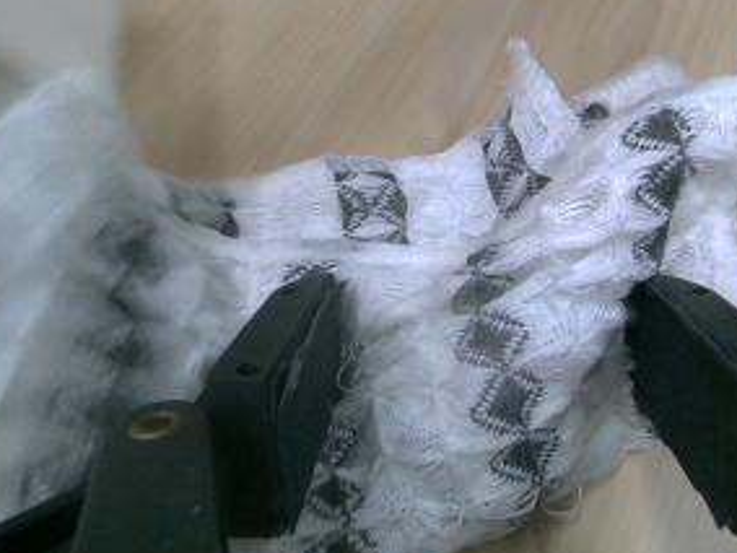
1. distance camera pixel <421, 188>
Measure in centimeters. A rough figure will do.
approximately 12 cm
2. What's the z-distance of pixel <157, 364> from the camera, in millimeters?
approximately 102 mm
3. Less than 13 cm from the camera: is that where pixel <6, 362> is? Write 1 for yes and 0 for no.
1
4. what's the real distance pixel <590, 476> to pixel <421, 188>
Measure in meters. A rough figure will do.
approximately 0.06 m
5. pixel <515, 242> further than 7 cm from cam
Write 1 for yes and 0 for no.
1
